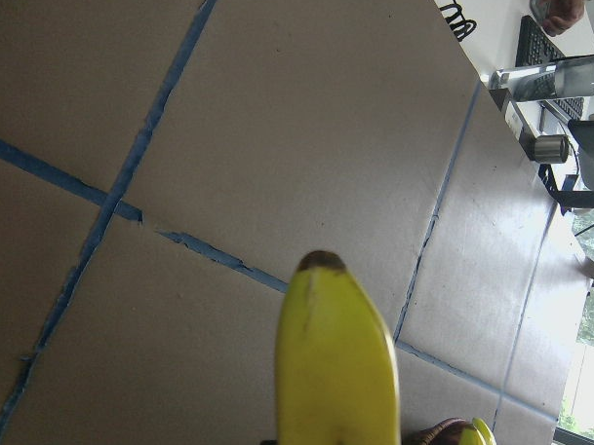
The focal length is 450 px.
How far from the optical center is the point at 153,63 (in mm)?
322

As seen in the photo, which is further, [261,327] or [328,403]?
[261,327]

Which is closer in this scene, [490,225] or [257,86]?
[257,86]

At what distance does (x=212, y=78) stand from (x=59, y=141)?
0.414 feet

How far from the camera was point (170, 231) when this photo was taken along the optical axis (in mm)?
343

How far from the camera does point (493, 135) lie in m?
0.709

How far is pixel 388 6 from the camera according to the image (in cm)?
50.1

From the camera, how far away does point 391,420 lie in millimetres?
115

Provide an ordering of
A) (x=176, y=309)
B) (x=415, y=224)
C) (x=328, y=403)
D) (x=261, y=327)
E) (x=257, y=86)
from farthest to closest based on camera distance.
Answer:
(x=415, y=224) → (x=261, y=327) → (x=257, y=86) → (x=176, y=309) → (x=328, y=403)

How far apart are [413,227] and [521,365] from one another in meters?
0.509

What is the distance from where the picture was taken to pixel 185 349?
36.2cm

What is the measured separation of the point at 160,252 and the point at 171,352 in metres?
0.080

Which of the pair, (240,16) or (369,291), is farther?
(369,291)

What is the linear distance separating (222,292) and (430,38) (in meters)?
0.411

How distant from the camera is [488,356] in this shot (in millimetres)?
774

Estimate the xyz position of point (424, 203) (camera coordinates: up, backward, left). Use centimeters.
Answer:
(2.4, -58.9, -16.5)

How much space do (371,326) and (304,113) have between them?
0.342 metres

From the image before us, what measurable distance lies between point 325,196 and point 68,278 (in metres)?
0.249

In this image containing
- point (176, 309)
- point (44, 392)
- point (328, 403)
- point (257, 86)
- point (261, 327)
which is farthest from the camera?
point (261, 327)

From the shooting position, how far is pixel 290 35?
40.7 cm

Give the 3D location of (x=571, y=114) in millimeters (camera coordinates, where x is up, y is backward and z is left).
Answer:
(283, -1186, -715)

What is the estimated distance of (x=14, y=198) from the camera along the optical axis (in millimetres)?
270

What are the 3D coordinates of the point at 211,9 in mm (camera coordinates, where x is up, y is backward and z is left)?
(165, -350, 66)
